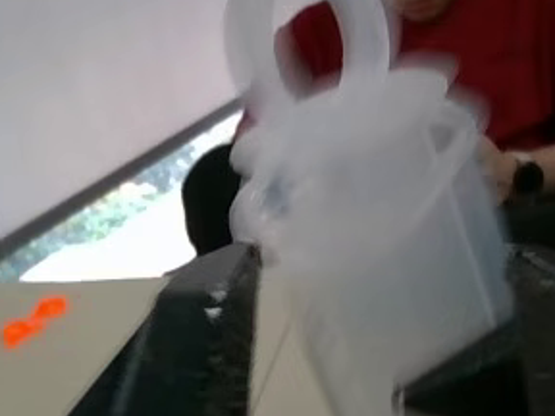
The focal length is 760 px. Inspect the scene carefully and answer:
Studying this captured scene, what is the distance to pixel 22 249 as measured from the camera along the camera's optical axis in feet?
3.406

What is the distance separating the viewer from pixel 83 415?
0.070 metres

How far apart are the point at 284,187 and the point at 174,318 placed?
0.028m

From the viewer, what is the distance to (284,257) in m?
0.106

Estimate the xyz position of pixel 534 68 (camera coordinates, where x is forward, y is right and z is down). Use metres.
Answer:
(1.045, 0.359, -0.195)

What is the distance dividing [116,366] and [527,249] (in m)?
0.065

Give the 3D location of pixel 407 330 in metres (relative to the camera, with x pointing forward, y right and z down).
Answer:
(0.111, 0.019, 0.018)

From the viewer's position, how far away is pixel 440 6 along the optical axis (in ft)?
3.505

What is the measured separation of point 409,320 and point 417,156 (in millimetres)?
24

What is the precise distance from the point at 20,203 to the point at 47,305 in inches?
16.44

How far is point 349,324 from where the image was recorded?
10.8 cm

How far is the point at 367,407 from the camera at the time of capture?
0.111 meters

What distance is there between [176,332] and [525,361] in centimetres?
5.2

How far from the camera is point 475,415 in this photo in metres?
0.108

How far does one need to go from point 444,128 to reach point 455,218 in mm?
13

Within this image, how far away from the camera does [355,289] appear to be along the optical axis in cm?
10.7

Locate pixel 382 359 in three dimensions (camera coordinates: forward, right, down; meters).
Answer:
(0.111, 0.015, 0.022)

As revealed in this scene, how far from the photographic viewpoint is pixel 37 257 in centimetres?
108.4
